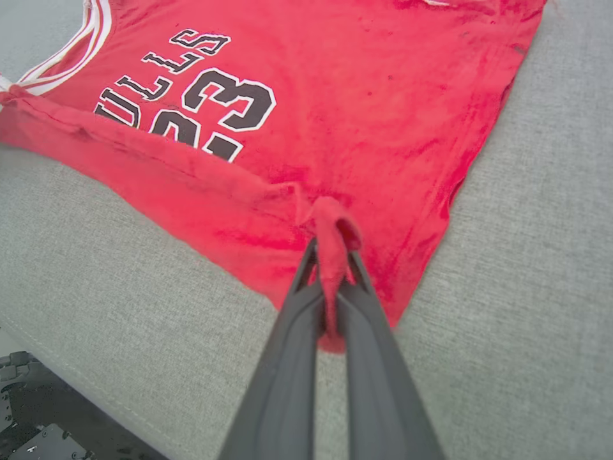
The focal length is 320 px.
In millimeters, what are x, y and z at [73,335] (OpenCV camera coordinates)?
(-157, 70, 214)

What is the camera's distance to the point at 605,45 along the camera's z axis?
0.187 metres

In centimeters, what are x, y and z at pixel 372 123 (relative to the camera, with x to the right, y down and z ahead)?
(4.1, -6.8, 19.3)

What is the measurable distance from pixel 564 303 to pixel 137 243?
0.246m

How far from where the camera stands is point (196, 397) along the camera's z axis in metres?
0.176

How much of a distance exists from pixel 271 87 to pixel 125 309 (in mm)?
180

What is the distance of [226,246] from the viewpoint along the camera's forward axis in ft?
0.602

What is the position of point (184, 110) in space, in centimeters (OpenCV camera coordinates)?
(-9.3, -9.1, 23.9)

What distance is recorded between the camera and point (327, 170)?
0.609ft

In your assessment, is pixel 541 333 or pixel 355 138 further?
pixel 355 138

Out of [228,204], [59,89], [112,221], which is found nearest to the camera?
[228,204]

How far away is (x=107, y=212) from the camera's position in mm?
227

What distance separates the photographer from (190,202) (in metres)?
0.194

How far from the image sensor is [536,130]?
170 millimetres

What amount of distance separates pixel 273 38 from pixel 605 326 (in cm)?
28.7

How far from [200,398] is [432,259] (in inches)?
5.80

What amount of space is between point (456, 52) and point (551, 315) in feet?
0.574

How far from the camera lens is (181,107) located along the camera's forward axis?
9.50 inches

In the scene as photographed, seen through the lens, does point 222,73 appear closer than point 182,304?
No

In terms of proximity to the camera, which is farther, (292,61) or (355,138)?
(292,61)

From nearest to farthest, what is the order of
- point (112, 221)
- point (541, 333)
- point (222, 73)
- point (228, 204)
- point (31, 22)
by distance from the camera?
point (541, 333) < point (228, 204) < point (112, 221) < point (222, 73) < point (31, 22)

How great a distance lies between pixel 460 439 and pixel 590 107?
0.649 feet

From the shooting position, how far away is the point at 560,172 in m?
0.157
